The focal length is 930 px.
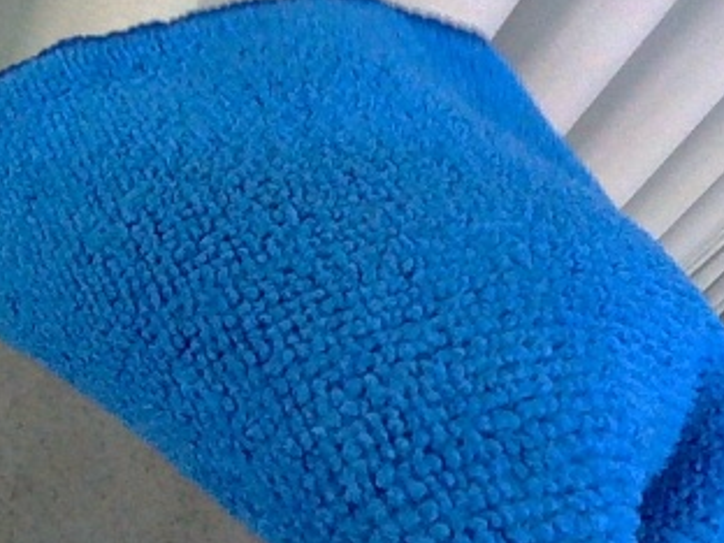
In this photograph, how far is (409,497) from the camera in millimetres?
70

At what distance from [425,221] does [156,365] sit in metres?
0.030

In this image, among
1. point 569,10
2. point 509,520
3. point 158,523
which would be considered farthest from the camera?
point 569,10

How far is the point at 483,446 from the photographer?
0.071m

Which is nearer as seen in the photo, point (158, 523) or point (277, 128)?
point (277, 128)

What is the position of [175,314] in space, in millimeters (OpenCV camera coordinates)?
(-18, 4, 92)

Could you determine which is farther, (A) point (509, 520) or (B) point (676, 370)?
(B) point (676, 370)

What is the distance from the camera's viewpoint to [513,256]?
0.295ft

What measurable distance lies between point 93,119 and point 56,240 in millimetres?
18

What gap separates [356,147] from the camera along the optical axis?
10.7 centimetres

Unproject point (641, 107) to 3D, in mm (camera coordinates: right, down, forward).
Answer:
(228, -133, 753)

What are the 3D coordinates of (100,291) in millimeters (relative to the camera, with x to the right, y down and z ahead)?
(-27, 2, 100)

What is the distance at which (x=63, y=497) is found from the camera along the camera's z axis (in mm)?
504

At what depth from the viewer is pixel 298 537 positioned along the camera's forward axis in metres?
0.076

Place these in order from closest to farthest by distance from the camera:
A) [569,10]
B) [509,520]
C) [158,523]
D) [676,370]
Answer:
1. [509,520]
2. [676,370]
3. [158,523]
4. [569,10]

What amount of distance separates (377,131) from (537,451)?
0.169 feet

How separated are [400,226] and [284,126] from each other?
0.025 meters

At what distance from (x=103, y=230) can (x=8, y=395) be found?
0.474m

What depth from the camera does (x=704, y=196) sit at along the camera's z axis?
1001 mm

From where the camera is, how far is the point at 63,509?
1.637 ft

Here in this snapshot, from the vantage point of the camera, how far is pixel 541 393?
7.5 centimetres

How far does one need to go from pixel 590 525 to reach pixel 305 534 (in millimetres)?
23

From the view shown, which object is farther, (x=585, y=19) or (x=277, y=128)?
(x=585, y=19)
